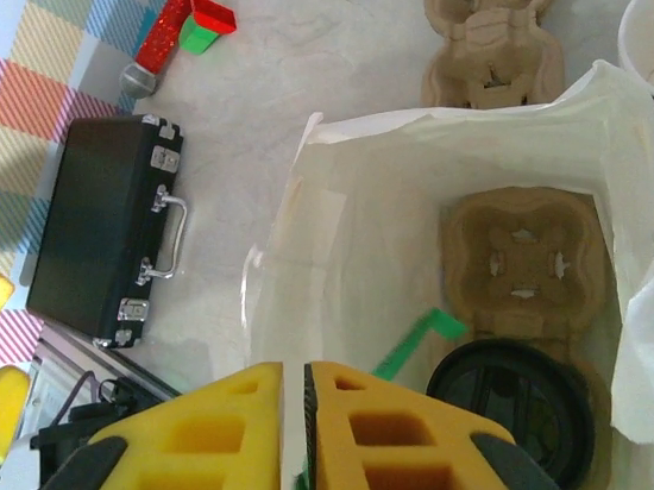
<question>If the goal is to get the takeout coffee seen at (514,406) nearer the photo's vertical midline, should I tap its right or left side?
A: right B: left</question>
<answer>A: right</answer>
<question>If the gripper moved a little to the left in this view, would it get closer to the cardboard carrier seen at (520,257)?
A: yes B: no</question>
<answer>B: no</answer>
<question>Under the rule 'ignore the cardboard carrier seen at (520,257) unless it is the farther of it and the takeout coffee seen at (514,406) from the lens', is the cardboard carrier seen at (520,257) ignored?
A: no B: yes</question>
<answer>A: no</answer>
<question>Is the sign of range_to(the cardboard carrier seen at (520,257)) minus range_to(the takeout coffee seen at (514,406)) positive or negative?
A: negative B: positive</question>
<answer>B: positive</answer>
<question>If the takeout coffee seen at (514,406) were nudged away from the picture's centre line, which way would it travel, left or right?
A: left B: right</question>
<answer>B: right</answer>
